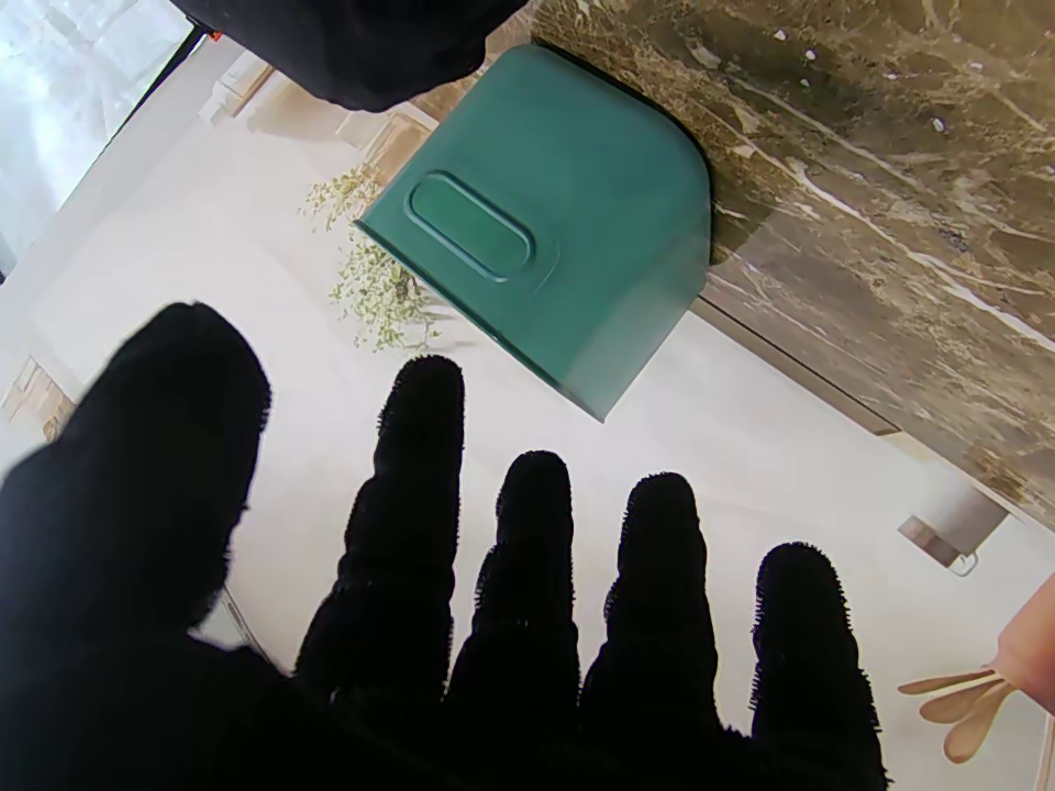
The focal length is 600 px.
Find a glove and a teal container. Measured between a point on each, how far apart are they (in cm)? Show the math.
Glove: pixel (367, 51), depth ≈ 16.3 cm
Teal container: pixel (543, 210), depth ≈ 30.7 cm
Offset across the image ≈ 6.4 cm
Depth offset = 30.7 − 16.3 = 14.4 cm
Straight-line distance = √(offset across the image² + depth offset²) = √(6.4² + 14.4²) = 15.8 cm
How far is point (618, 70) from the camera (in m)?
0.31
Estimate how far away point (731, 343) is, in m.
0.62
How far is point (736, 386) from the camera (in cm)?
61.4
